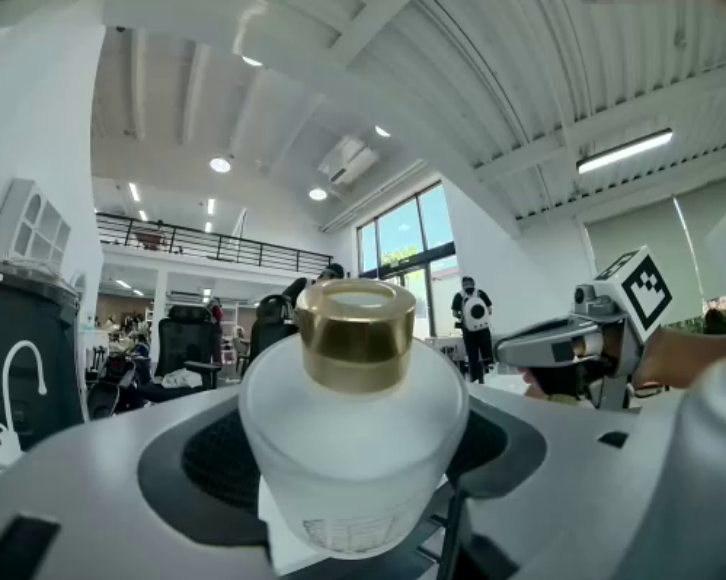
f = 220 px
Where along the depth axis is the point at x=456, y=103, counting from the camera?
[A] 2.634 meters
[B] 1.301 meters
B
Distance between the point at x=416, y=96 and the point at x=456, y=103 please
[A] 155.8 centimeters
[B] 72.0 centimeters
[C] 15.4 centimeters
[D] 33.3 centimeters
D
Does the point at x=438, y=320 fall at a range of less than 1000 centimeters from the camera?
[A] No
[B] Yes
B
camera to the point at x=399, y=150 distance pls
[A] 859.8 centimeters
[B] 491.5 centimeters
B
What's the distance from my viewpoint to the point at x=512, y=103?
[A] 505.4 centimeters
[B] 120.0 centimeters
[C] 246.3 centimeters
B
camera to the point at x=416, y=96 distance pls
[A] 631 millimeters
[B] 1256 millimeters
B
